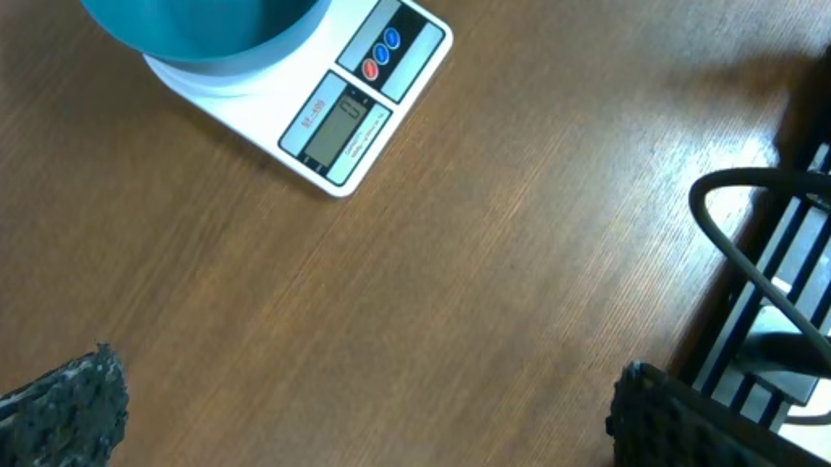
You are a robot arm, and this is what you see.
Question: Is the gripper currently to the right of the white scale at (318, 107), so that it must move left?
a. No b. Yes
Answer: b

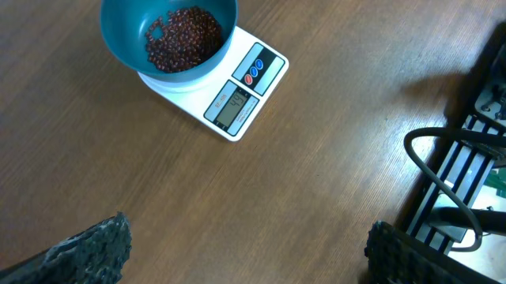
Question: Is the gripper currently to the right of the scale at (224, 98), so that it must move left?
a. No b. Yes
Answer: b

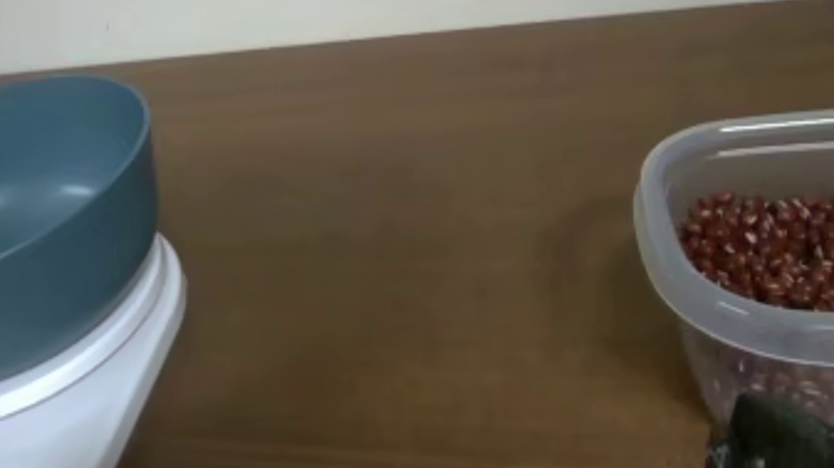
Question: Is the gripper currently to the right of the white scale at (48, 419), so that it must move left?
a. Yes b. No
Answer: a

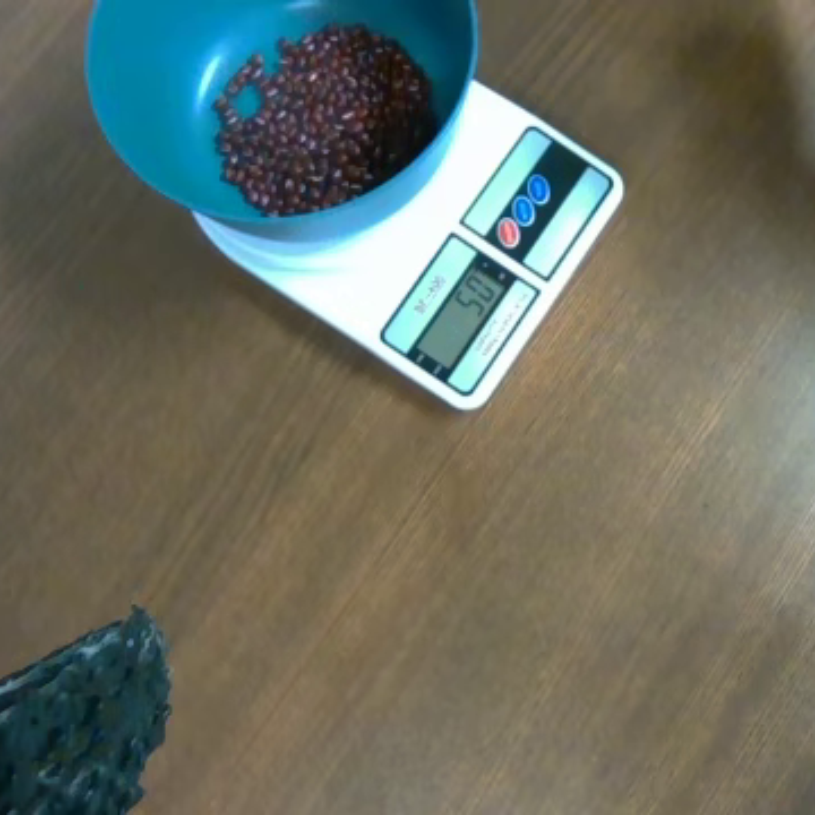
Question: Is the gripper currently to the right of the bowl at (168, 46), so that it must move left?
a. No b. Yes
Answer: b

